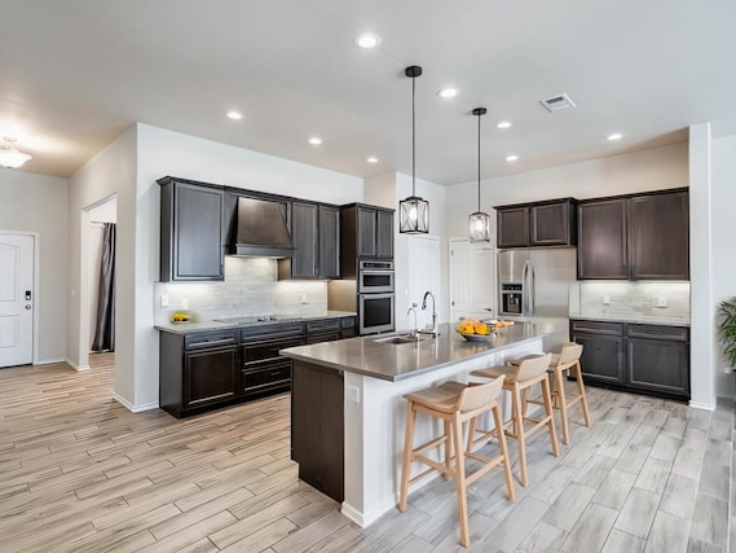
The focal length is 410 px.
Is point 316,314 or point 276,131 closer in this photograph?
point 276,131

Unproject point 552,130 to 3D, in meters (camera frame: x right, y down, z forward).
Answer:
(2.04, -1.61, 4.57)

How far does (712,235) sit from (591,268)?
125 centimetres

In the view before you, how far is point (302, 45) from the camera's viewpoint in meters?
2.83

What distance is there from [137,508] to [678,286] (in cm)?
601

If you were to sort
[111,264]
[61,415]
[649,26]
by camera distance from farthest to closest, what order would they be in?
1. [111,264]
2. [61,415]
3. [649,26]

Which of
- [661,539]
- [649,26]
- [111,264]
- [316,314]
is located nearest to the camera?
[661,539]

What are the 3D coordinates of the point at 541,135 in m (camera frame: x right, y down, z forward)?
(1.98, -1.62, 4.73)

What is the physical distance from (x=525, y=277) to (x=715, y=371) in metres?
2.38

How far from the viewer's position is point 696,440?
360cm

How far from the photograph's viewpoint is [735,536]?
2295 mm

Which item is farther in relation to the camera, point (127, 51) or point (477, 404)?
point (127, 51)

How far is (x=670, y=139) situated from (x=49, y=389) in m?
8.21

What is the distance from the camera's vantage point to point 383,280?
6.16 m

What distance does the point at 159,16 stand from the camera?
2.48 meters

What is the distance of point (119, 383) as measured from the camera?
4.60 metres

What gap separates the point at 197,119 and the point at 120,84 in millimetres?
830

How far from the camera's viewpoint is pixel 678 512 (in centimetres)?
251

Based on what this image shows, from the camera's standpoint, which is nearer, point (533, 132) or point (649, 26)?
point (649, 26)

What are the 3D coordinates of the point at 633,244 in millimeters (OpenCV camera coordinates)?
(3267, -398, 5128)

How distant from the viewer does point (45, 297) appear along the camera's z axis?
653cm

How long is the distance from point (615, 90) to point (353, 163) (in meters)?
3.26

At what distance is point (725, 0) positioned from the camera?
8.03 feet
